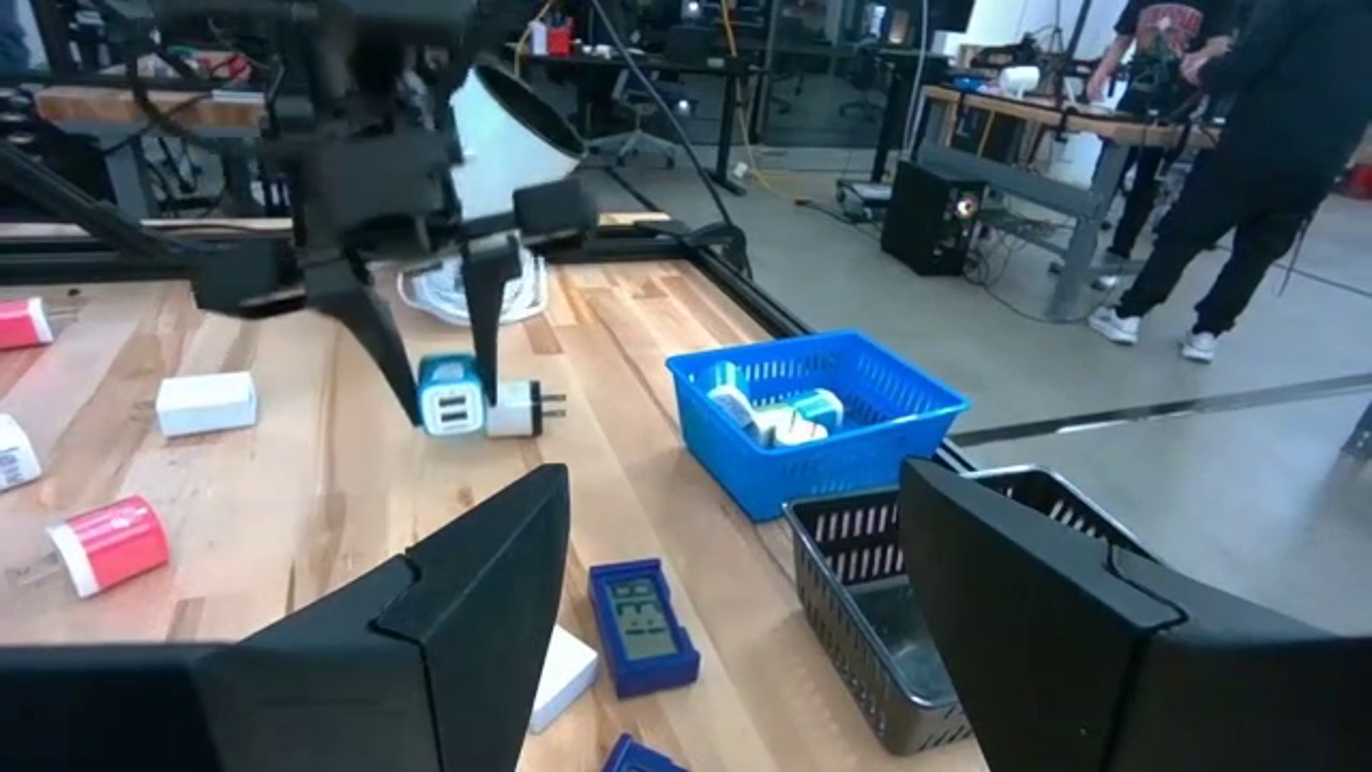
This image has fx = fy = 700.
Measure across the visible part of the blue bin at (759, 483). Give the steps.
Actual size: about 16.8 cm
Edges: (686, 443), (965, 400)
Apparent size = sqrt((965 - 686)^2 + (443 - 400)^2) = 282 px
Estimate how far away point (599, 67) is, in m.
4.141
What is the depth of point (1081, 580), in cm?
6.7
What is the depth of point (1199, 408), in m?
2.467
